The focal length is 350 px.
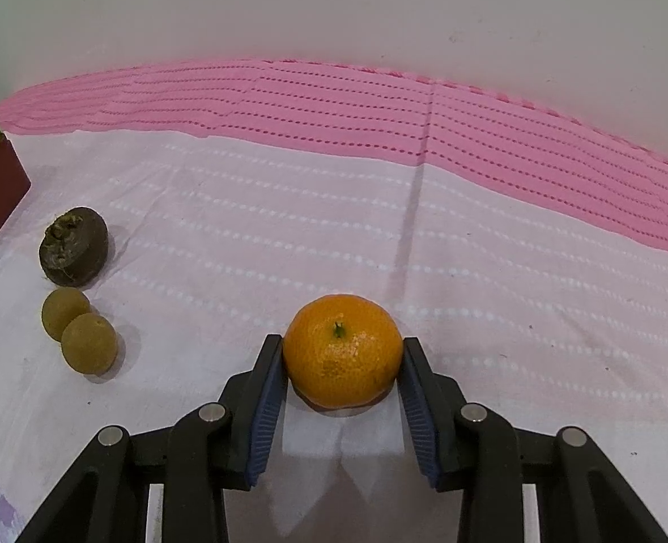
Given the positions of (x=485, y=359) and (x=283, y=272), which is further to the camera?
(x=283, y=272)

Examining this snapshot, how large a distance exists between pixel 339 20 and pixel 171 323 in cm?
28.8

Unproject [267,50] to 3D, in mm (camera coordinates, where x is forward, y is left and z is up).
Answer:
(295, 68, 220)

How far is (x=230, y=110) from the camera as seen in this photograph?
240 millimetres

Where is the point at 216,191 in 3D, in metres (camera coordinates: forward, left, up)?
(0.184, 0.066, 0.044)

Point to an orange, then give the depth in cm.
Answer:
[341, 359], 10.0 cm

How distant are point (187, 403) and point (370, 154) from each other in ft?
0.556

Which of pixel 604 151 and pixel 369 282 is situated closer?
pixel 369 282

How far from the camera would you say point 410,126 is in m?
0.227

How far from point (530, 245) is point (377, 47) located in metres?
0.228

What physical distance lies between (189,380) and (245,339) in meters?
0.028

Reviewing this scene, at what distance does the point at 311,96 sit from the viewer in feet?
0.826

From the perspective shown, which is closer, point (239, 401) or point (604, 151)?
point (239, 401)

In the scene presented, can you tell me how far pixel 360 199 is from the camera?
18.1cm

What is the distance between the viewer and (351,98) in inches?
9.86

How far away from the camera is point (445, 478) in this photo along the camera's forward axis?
65 millimetres

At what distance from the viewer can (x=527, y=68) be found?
9.64 inches

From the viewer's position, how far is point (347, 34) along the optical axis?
0.268 meters
